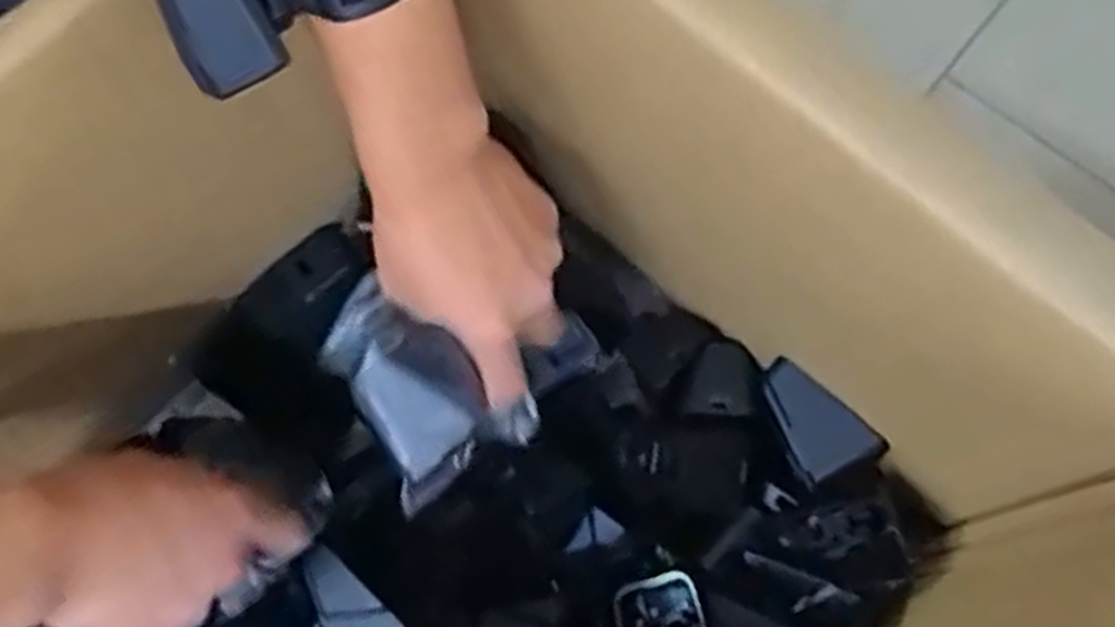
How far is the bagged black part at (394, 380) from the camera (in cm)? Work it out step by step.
Edges: (355, 285), (461, 474)
True span ≈ 10.6 cm
Span in the image = √((461 − 355)² + (474 − 285)²) = 217 px
Focal length ≈ 1050 px
Depth = focal length × true span ÷ span in the image = 1050 × 10.6 ÷ 217 = 51.3 cm
